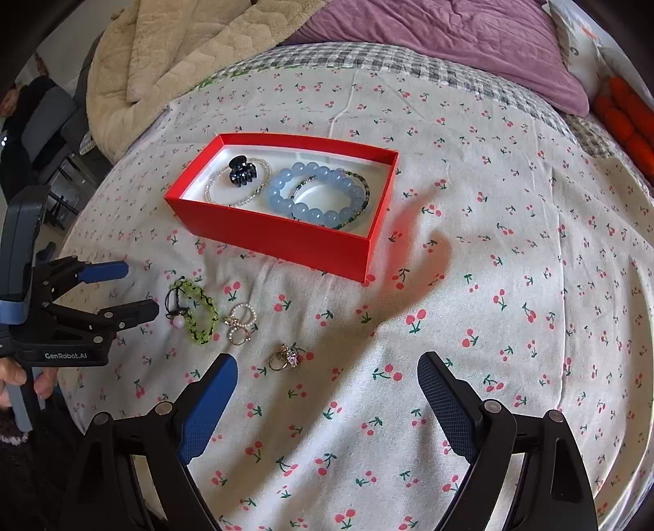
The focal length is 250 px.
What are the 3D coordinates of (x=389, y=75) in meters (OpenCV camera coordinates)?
(0.090, -0.311, 0.263)

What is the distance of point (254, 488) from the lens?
0.123 metres

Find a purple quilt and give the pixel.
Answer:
[449, 36]

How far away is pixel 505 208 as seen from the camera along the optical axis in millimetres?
201

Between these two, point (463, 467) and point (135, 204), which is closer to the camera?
point (463, 467)

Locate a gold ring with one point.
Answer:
(285,356)

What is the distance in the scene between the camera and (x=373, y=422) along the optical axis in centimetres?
14.5

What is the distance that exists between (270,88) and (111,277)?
0.356 metres

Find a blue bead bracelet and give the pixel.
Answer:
(314,191)

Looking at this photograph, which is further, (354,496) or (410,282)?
(410,282)

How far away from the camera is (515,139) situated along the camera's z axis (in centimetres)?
23.2

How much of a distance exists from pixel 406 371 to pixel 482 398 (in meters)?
0.063

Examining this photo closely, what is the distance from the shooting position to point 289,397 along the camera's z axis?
0.162 m

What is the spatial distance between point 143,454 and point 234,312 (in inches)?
5.55

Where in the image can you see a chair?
(44, 126)

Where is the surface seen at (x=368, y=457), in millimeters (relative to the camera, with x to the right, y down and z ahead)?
(26, 110, 135)

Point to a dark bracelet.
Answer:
(363, 191)

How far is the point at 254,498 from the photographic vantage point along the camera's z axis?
117 mm

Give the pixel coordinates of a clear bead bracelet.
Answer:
[218,191]

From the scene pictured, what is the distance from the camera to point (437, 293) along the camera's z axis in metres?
0.158

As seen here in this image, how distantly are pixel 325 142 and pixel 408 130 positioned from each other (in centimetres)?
12.5

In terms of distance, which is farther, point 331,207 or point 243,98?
point 243,98

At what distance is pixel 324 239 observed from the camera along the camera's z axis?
0.501 ft
